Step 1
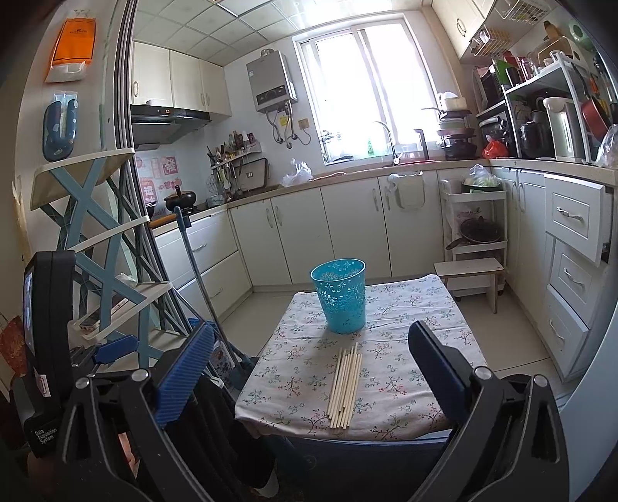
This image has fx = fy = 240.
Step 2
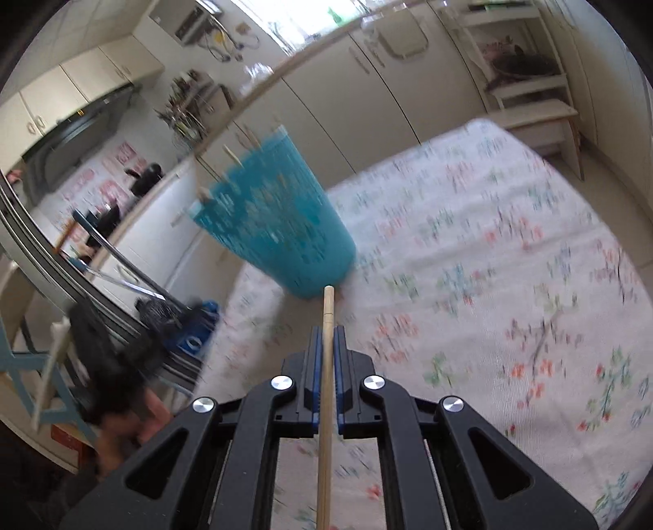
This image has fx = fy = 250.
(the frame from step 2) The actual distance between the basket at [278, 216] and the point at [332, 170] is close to 116.0 cm.
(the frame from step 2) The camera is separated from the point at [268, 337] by 28.8 cm.
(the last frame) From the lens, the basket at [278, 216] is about 21.3 cm away.
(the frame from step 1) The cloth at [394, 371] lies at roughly 41.9 cm from the camera.
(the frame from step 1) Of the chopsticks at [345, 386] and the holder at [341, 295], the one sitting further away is the holder.
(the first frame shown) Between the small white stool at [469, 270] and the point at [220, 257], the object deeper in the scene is the point at [220, 257].
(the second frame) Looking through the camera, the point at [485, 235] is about 19.1 cm away.
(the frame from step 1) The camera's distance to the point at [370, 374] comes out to 43.1 cm.
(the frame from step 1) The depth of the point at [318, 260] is 169.6 cm.
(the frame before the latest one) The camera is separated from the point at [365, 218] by 146.7 cm.
